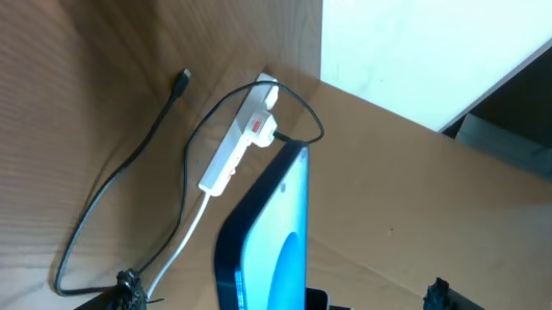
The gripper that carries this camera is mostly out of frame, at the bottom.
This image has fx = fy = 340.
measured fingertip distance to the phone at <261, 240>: 1.9 cm
